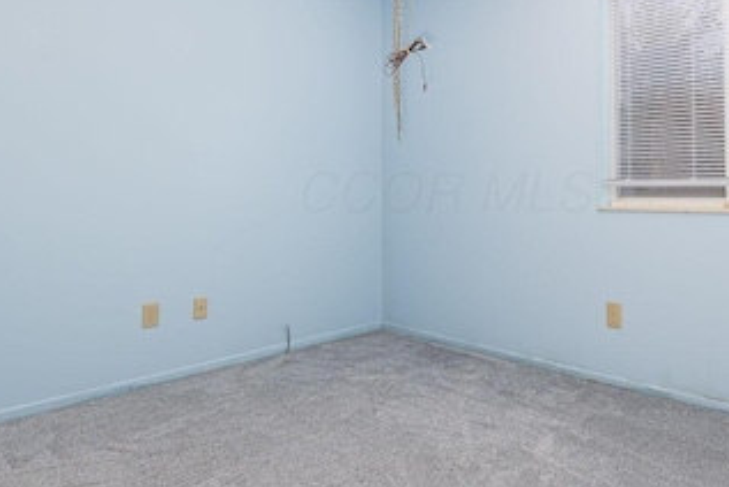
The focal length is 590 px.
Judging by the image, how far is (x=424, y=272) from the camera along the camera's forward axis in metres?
3.77

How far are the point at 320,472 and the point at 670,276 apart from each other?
169cm

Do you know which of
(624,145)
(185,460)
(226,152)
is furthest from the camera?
(226,152)

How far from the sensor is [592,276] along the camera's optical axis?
9.38ft

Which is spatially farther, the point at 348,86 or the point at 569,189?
the point at 348,86

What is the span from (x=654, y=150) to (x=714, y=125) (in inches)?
11.6

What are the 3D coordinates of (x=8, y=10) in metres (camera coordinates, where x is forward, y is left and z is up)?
(2.64, 1.46, 1.00)

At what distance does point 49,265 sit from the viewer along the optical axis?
284 centimetres

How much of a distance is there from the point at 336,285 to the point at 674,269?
2.06 m

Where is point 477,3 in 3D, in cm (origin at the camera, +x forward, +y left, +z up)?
(329, -67, 142)

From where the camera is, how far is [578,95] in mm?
2827

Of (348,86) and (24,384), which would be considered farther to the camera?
(348,86)

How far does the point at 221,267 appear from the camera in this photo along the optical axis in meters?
3.37

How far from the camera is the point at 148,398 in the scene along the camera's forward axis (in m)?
2.97

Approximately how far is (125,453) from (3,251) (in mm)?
1027

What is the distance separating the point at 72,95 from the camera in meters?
2.82

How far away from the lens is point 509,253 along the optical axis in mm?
3248

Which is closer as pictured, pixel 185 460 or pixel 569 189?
pixel 185 460

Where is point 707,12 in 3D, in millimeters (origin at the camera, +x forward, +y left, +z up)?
(2350, -1525, 1027)

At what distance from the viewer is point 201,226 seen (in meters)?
3.28

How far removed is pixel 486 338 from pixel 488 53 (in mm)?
1647

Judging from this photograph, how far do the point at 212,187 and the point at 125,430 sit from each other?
49.9 inches

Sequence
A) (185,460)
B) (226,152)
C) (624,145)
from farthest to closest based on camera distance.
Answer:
(226,152)
(624,145)
(185,460)
